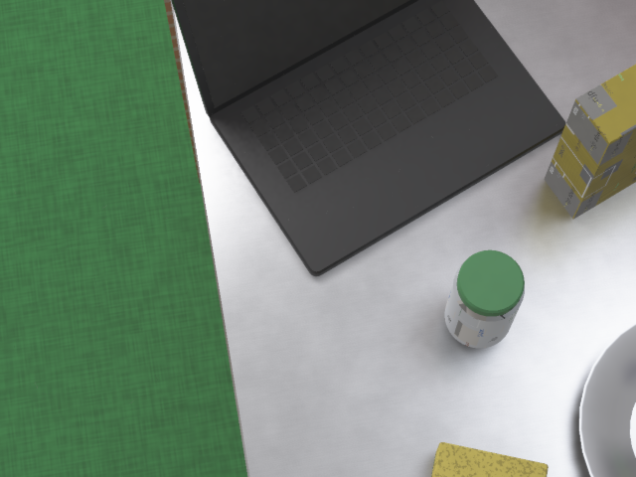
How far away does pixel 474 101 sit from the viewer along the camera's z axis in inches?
61.00

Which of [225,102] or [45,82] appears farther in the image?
[45,82]

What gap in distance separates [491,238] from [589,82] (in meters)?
0.218

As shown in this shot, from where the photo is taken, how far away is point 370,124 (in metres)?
1.539

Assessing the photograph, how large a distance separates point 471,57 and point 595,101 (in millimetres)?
253

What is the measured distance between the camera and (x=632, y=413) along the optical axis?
4.713ft

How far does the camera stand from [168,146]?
2.392 meters

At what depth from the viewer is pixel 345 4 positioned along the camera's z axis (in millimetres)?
1527

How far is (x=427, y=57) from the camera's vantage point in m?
1.567

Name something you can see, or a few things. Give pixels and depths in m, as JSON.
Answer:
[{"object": "jar", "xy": [484, 298], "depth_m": 1.357}]

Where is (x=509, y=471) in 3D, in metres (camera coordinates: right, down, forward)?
(0.186, 0.227, 1.379)

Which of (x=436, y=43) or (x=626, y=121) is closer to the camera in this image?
(x=626, y=121)

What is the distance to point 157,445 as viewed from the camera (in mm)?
2214

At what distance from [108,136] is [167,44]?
0.652 ft

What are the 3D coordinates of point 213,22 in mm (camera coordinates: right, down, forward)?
(-106, -218, 1433)

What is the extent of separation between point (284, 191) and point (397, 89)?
0.561 ft

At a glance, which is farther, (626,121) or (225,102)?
(225,102)

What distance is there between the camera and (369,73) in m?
1.560
